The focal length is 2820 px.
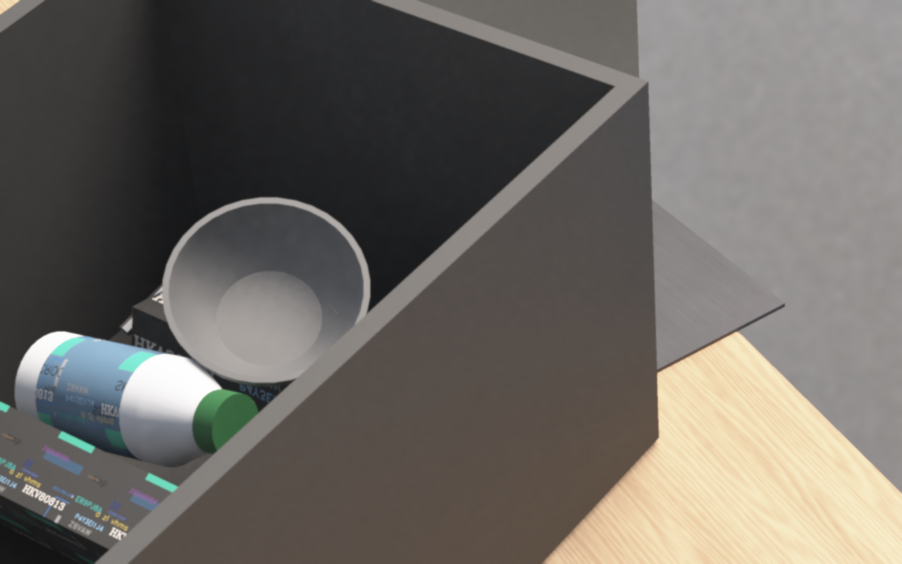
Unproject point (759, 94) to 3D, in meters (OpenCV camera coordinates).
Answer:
(0.223, -0.136, 2.042)

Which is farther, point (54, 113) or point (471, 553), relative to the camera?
point (54, 113)

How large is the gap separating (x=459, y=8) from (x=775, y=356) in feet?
2.829

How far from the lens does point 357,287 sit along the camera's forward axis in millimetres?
1328

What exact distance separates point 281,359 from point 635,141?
19.8 centimetres

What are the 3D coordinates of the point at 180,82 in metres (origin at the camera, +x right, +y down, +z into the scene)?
(-0.142, -0.104, 1.476)

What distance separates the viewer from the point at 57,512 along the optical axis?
4.215 feet

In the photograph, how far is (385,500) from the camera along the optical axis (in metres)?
1.209

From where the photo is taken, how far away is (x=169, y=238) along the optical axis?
1.518 metres

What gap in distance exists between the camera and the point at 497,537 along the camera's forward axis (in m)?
1.308

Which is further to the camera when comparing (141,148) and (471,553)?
(141,148)

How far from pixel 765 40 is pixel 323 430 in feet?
3.045

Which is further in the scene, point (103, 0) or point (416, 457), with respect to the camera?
point (103, 0)

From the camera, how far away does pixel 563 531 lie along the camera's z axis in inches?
53.71

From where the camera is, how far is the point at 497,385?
1259 millimetres

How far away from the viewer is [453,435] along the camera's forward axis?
1.240 meters

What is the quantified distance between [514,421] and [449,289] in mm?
112
